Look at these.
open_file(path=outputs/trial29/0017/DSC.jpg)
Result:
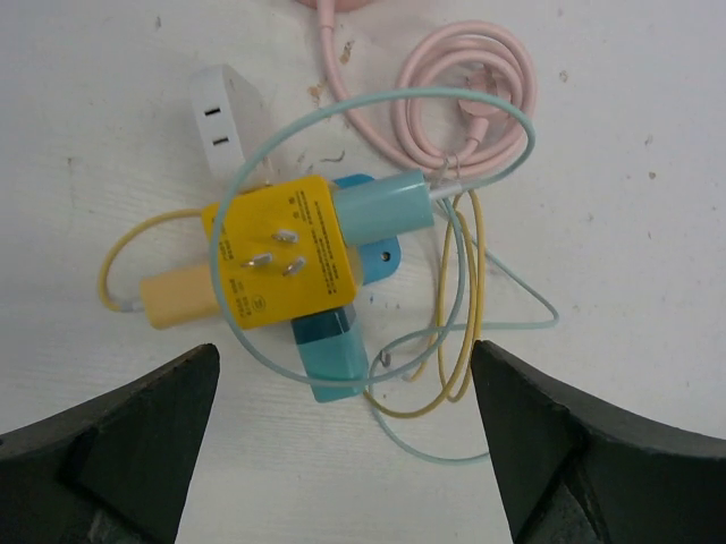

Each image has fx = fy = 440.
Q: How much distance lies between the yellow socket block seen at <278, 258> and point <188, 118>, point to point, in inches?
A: 4.5 inches
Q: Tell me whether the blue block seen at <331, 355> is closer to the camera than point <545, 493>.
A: no
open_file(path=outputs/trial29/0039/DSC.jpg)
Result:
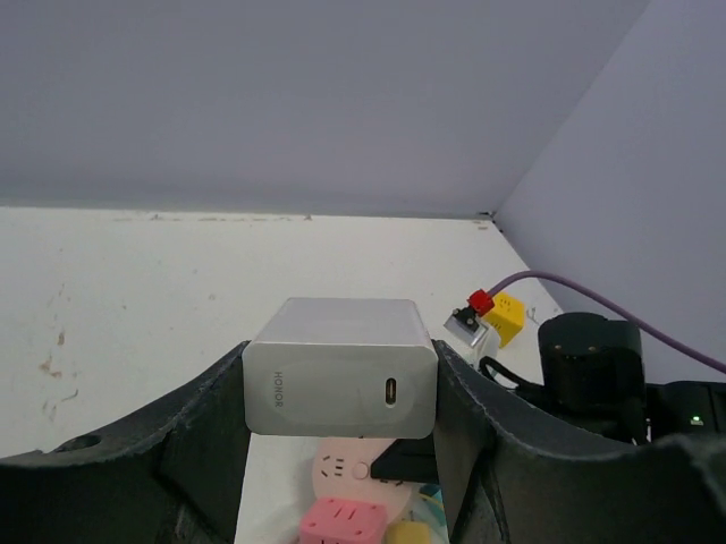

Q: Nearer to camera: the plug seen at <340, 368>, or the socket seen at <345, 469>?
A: the plug
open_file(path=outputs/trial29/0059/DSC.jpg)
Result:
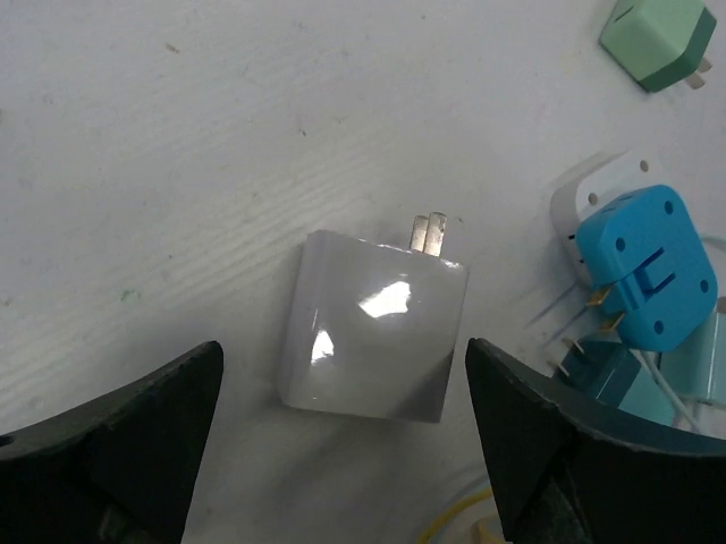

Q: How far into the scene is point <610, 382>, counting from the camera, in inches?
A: 7.1 inches
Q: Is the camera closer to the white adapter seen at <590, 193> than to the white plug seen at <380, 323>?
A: no
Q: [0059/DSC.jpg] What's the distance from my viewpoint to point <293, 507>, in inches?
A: 6.1 inches
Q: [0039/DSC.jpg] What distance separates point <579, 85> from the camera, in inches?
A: 32.4 inches
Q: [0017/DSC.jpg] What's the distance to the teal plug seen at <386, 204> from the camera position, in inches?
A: 7.8 inches
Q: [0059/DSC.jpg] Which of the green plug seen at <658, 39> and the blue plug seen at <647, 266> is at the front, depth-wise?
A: the blue plug
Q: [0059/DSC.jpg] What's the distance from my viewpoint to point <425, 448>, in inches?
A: 6.9 inches
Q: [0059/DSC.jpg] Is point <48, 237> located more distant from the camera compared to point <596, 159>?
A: no
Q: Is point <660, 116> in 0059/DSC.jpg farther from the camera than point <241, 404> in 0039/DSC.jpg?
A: yes
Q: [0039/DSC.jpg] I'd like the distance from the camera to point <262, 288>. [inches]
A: 23.3 inches
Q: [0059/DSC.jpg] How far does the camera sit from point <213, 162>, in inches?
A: 6.2 inches
